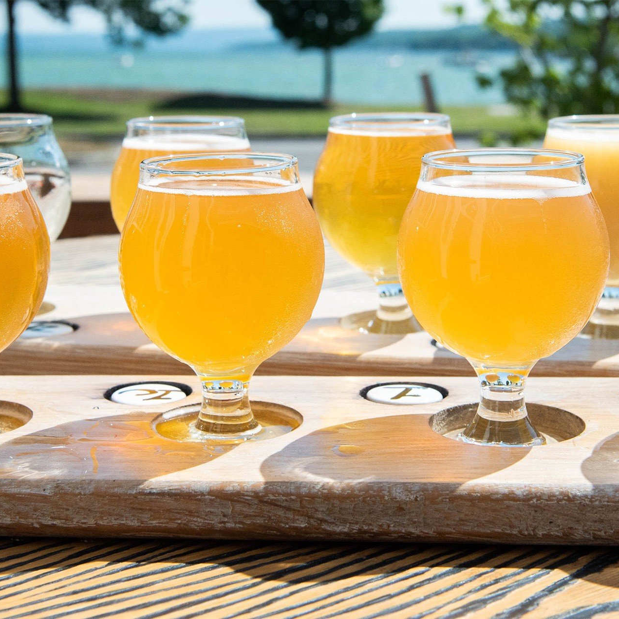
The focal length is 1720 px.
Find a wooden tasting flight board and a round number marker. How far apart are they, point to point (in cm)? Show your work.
Wooden tasting flight board: at (310, 353), depth ≈ 70.8 cm
Round number marker: at (403, 393), depth ≈ 63.8 cm
Gap across the image ≈ 4.0 cm
Depth gap = 70.8 - 63.8 = 7.0 cm
Total distance = √(gap across the image² + depth gap²) = √(4.0² + 7.0²) = 8.1 cm
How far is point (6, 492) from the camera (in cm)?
54.2
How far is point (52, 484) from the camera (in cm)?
54.4
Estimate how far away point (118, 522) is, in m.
0.541
